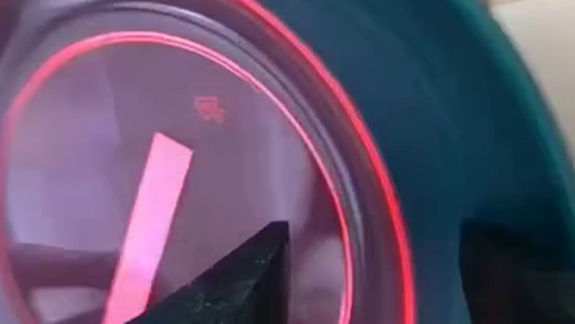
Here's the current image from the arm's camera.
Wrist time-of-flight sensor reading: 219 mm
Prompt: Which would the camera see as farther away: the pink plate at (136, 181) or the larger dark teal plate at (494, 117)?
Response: the pink plate

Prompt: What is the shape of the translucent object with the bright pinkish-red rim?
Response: The translucent object is round.

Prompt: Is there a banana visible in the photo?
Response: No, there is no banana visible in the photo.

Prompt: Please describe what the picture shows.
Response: The picture is a blurry close-up of a translucent, plate-like object with bright pinkish-red edges and a pink strip across it, resting over a dark teal plate-like object, with dark gripper parts at the edges of the view.

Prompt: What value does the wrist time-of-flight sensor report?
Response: The wrist time-of-flight sensor reports 219 mm.

